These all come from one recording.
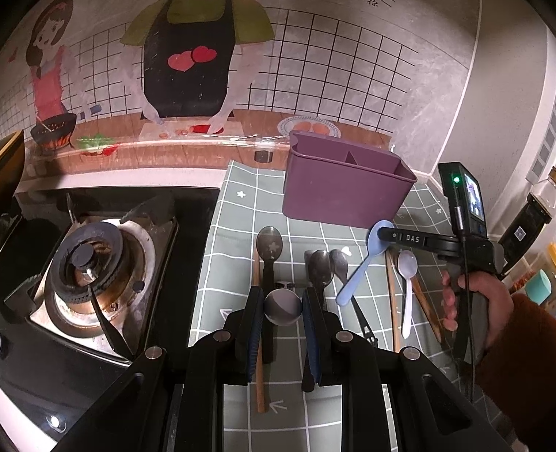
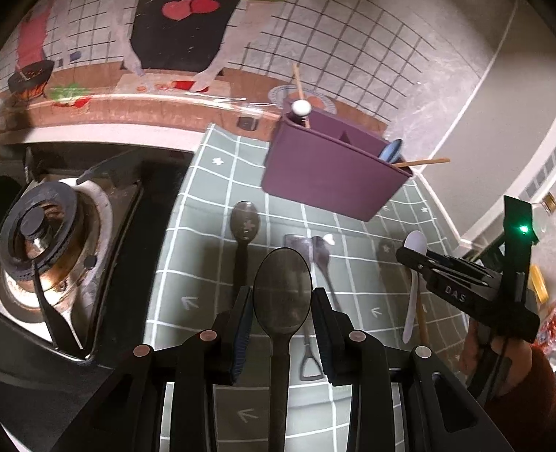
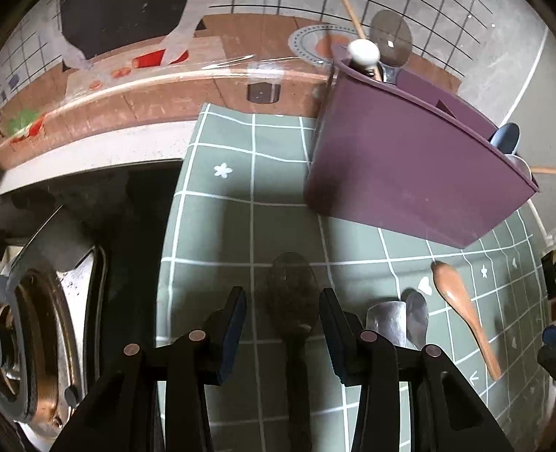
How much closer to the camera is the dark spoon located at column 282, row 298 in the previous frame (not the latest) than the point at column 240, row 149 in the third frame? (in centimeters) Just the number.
7.0
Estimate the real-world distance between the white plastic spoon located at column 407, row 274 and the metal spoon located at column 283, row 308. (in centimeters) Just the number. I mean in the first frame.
23.7
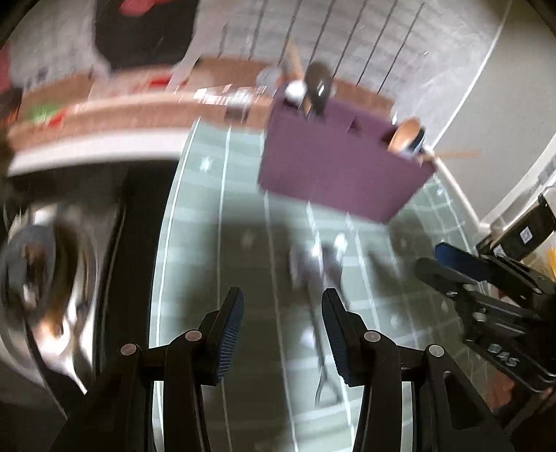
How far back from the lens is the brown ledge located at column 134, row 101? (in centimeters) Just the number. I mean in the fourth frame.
24.4
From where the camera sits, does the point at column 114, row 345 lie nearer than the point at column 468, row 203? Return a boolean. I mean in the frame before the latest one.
True
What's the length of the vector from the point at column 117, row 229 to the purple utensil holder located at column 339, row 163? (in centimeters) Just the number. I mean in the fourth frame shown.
22.7
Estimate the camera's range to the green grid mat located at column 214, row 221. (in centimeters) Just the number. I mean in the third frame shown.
14.5
